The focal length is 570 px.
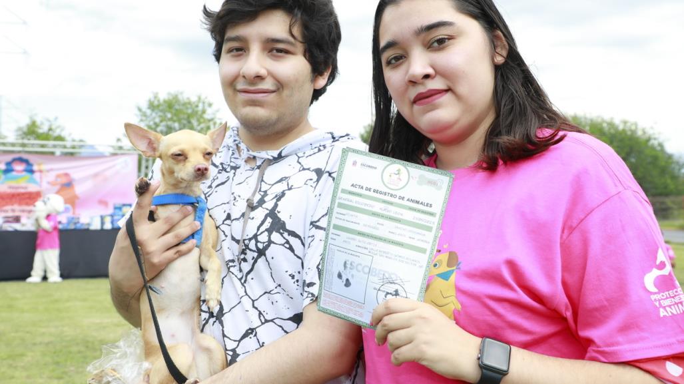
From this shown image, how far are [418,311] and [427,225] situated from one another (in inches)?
9.2

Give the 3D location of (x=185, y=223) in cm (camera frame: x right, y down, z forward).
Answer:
(-70, 14, 255)

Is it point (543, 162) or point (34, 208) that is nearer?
point (543, 162)

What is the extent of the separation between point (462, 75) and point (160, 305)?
1.67 m

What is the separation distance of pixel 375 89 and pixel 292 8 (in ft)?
1.96

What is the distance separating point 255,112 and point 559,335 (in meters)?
1.50

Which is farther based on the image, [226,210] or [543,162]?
[226,210]

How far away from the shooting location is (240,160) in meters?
2.61

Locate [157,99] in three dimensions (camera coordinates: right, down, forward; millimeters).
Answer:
(-10589, -5313, 32969)

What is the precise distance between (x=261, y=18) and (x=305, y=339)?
4.44 feet

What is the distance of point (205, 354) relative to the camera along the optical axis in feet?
7.63

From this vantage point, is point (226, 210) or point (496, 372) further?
point (226, 210)

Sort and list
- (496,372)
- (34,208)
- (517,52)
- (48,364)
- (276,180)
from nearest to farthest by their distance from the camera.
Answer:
1. (496,372)
2. (517,52)
3. (276,180)
4. (48,364)
5. (34,208)

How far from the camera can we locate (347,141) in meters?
2.53

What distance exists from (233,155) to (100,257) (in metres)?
12.3

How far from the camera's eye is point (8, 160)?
41.0 ft

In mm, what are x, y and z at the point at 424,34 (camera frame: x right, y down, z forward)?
(251, -478, 1746)

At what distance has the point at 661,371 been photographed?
141 centimetres

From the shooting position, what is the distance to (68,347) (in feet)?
24.9

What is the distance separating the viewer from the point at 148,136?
2701mm

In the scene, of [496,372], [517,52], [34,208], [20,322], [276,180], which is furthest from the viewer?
[34,208]

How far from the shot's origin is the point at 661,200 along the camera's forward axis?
4356 cm

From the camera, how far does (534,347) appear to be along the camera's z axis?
5.22 ft
